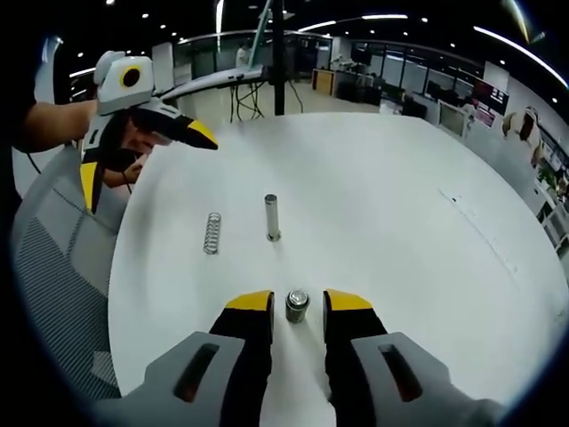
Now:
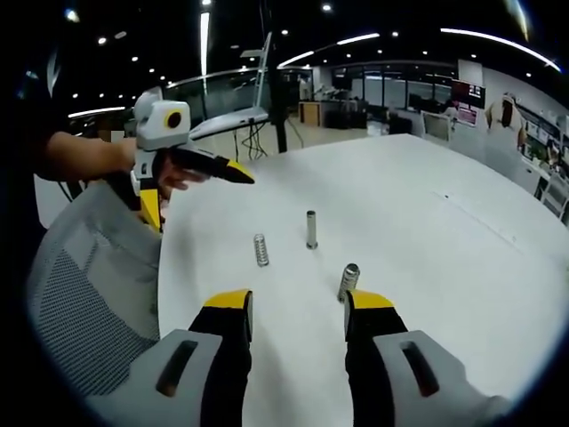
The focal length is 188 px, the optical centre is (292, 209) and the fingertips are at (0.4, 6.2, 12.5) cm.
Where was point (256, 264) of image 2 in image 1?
[203, 250]
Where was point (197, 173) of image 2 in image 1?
[160, 136]
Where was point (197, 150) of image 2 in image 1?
[159, 110]
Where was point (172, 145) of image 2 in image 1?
[131, 105]
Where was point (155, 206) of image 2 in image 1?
[90, 182]
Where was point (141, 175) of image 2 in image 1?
[88, 145]
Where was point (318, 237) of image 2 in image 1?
[281, 227]
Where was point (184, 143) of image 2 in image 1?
[146, 102]
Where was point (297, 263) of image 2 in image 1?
[253, 256]
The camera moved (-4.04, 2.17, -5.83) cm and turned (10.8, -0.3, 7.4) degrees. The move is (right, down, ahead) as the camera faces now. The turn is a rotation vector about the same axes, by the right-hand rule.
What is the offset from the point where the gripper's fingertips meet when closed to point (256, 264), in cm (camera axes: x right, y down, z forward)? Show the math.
In image 1: (203, 250)
Lens distortion: too large to triangulate
Depth by eye ≈ 24.3 cm
Right of the camera ≈ -4.8 cm
Down from the camera ≈ 7.3 cm
Offset = (right, down, depth) - fingertips = (-4.8, 7.3, 24.3) - (0.4, 6.2, 12.5) = (-5.2, 1.1, 11.8) cm
Between the fingers? no
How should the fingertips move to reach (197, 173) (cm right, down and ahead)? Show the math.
In image 1: (160, 136)
Lens distortion: too large to triangulate
Depth by eye ≈ 27.5 cm
Right of the camera ≈ -15.3 cm
Down from the camera ≈ -5.8 cm
Offset = (right, down, depth) - fingertips = (-15.3, -5.8, 27.5) - (0.4, 6.2, 12.5) = (-15.7, -12.0, 15.0) cm
Between the fingers? no
